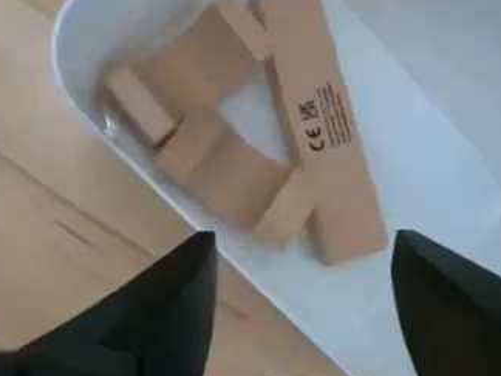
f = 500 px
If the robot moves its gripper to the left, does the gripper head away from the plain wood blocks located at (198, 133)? no
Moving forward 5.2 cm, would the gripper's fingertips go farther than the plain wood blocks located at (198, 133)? no
